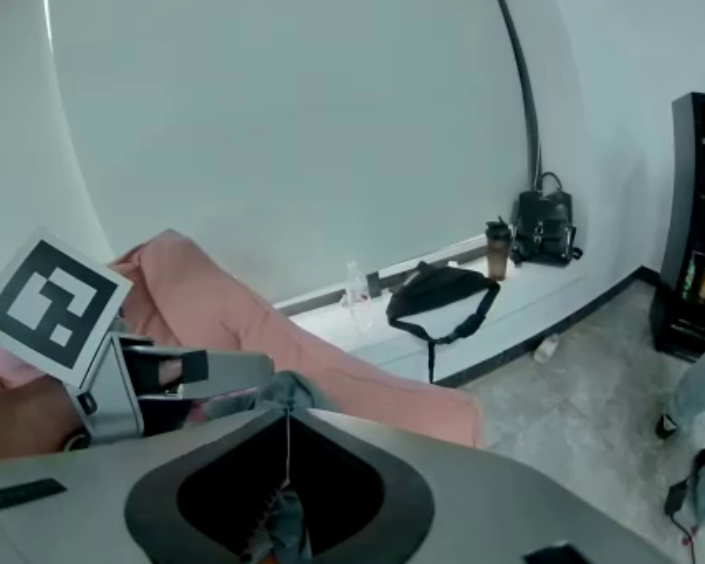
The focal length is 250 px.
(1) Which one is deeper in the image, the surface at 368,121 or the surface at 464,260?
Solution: The surface at 464,260 is farther.
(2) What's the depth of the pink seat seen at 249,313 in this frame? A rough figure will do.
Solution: Depth: 17 inches.
